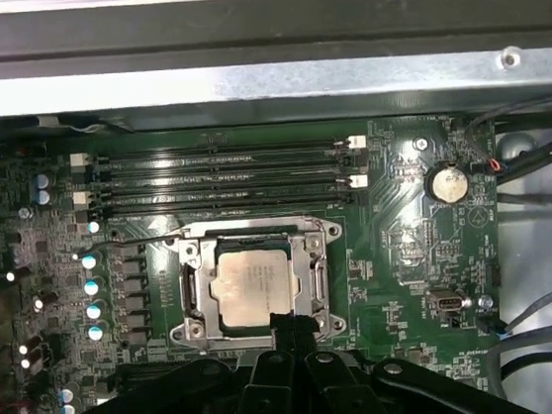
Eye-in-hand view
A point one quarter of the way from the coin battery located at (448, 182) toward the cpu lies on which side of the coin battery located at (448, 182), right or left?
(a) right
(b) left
b
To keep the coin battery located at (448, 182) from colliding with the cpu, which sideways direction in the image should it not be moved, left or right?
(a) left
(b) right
a
